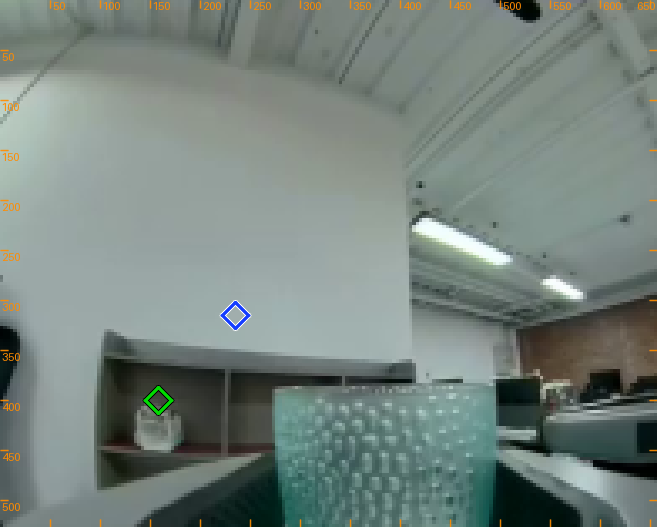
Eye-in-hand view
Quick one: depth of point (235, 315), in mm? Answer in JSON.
{"result_mm": 785}
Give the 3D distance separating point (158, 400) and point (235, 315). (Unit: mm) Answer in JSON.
{"result_mm": 321}
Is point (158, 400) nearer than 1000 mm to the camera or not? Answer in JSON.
{"result": true}
